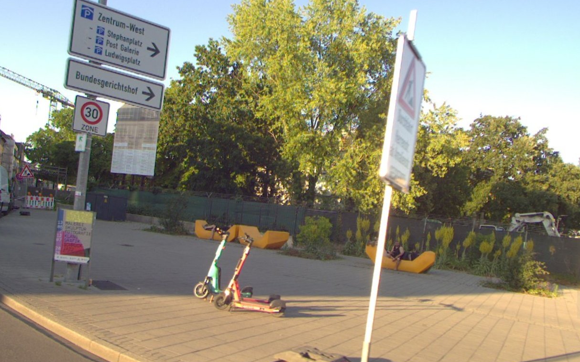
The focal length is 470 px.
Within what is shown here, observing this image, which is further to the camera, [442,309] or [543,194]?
[543,194]

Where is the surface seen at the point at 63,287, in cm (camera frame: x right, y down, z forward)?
(-367, 164, 725)

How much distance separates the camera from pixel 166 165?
216 feet

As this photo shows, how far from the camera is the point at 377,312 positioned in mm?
9383

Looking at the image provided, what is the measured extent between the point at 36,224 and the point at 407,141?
67.0 feet

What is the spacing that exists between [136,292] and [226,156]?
35483 millimetres

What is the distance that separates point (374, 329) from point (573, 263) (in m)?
20.2

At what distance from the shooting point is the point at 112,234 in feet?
68.5

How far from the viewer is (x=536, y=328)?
34.1ft

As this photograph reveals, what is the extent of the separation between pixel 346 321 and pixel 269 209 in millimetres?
23403

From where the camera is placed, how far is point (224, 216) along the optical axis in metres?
30.4

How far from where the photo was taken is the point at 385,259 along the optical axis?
2077 cm

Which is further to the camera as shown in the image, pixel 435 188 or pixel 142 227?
pixel 435 188

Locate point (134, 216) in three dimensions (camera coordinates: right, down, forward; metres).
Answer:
(-11.29, 2.46, 33.37)

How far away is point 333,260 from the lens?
71.5 ft

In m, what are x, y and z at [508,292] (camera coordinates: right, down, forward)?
(7.74, 3.84, 17.14)

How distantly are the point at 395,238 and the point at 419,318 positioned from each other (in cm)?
1846

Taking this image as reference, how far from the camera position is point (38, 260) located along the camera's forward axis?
9.73m

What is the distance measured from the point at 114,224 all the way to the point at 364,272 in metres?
17.1

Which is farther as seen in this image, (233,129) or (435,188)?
(435,188)

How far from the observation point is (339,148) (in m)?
50.5

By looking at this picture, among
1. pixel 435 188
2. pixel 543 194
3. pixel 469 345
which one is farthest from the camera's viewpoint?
pixel 543 194

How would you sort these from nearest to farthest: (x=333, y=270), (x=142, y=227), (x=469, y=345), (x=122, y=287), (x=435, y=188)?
(x=469, y=345), (x=122, y=287), (x=333, y=270), (x=142, y=227), (x=435, y=188)
